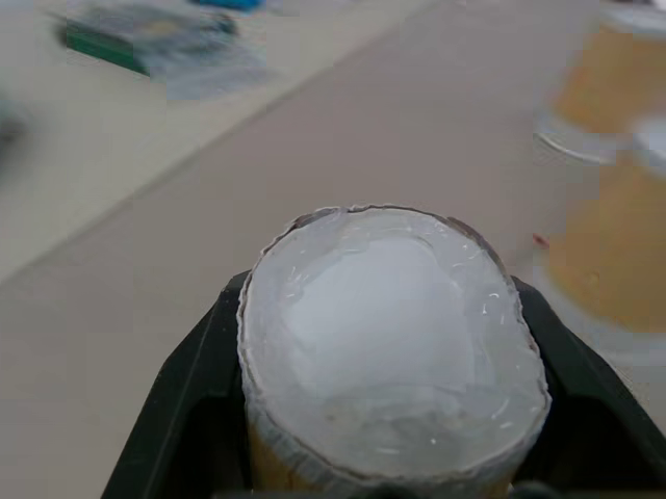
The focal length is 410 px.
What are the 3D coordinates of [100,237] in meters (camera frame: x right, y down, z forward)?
(-0.113, -0.007, 0.198)

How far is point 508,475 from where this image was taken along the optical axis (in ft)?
0.184

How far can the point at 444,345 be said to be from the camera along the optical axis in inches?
2.41

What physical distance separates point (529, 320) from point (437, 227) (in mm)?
22

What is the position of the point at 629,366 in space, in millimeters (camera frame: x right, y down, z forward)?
(119, 46, 162)

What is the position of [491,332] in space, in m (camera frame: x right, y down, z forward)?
(0.024, 0.013, 0.063)

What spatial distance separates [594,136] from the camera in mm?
274

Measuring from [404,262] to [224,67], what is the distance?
0.328 meters

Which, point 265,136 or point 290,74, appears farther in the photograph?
point 290,74

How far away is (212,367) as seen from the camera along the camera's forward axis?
0.203 ft

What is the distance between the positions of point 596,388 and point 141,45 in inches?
15.05

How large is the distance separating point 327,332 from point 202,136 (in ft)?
0.782

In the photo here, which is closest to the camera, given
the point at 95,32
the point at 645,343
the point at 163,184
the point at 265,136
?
the point at 645,343

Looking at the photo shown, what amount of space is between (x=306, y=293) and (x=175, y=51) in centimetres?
35.4

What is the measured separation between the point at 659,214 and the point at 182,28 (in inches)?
14.77

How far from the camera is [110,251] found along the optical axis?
0.630 ft

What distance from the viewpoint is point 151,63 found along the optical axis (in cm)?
32.8

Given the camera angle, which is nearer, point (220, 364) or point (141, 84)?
point (220, 364)

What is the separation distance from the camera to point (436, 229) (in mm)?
74

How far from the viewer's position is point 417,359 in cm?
6.0

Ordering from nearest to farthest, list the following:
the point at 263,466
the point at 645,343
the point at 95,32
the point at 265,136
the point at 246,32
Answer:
the point at 263,466, the point at 645,343, the point at 265,136, the point at 95,32, the point at 246,32

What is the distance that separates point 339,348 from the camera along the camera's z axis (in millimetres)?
61

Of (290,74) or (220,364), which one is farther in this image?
(290,74)
